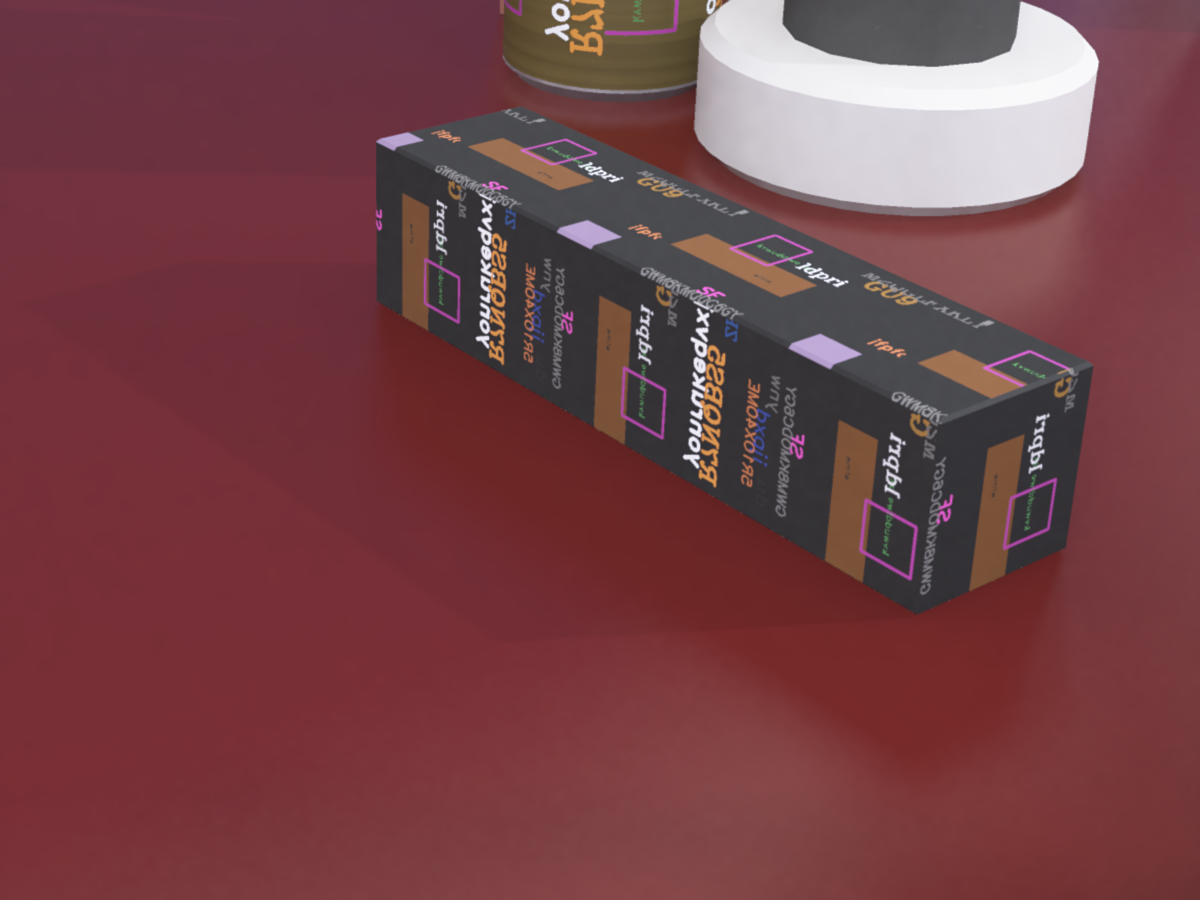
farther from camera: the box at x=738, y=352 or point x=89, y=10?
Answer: Point x=89, y=10
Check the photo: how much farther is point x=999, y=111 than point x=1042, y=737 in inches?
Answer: 8.0 inches
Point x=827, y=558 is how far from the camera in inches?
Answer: 17.8 inches
